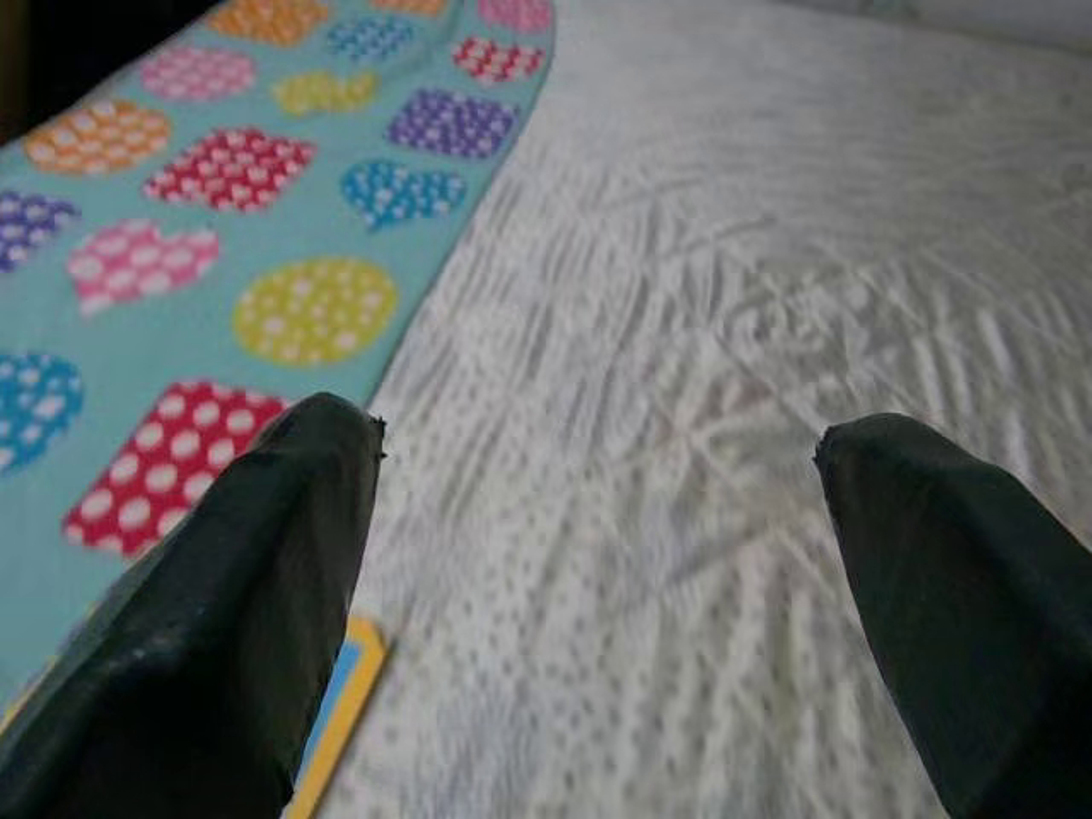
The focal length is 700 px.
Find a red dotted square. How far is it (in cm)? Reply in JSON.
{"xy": [202, 422], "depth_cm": 49.2}
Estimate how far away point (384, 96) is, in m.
0.808
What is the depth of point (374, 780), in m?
0.355
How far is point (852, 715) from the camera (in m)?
0.393
